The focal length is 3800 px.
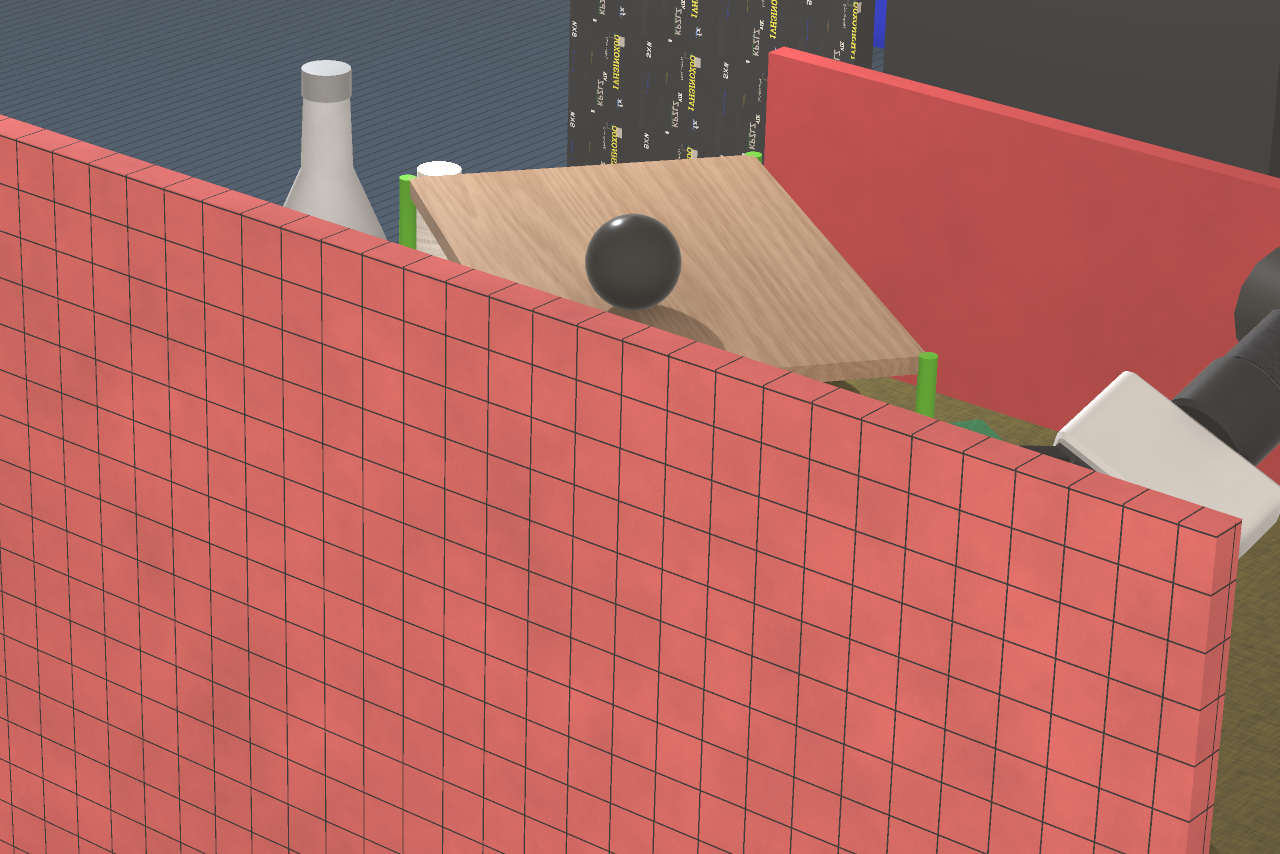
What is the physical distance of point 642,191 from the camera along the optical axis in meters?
2.419

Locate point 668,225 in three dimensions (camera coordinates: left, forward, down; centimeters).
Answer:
(-1.8, 236.4, -12.6)

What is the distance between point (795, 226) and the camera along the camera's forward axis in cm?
236.8

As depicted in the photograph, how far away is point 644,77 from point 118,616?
2.960 m

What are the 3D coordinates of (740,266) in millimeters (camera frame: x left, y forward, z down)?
(-61, 2303, -97)

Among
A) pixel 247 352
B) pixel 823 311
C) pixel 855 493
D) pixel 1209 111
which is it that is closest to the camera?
pixel 855 493

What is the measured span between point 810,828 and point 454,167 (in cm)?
95.9

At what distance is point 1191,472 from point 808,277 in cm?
34.8

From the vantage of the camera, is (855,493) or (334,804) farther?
(334,804)

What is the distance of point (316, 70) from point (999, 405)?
801mm

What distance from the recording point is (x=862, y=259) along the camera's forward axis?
294.2cm

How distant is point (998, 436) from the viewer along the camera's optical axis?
249.3cm

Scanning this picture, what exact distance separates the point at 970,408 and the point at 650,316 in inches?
17.31

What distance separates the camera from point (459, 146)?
543.3 centimetres

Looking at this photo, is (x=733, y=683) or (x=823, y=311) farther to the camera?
(x=823, y=311)

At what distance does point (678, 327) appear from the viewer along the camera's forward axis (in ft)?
7.253

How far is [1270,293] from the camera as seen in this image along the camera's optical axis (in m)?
2.099

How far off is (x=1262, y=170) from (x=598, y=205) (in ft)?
3.952

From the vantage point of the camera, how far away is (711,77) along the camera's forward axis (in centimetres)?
480.6

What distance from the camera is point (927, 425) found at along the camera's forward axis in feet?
5.301

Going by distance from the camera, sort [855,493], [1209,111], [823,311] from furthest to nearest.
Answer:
[1209,111]
[823,311]
[855,493]

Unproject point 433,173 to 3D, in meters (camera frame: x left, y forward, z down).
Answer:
(0.140, 2.568, -0.172)
